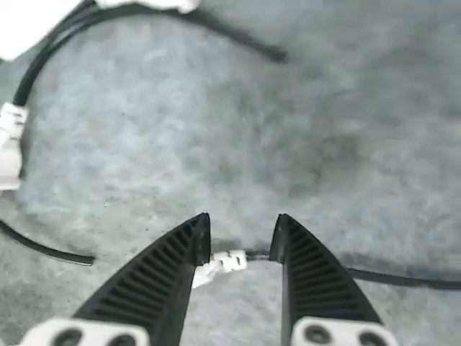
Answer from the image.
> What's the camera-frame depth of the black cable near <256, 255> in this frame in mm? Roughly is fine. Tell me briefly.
Maybe 146 mm.
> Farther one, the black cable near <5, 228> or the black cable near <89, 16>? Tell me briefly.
My answer is the black cable near <5, 228>.
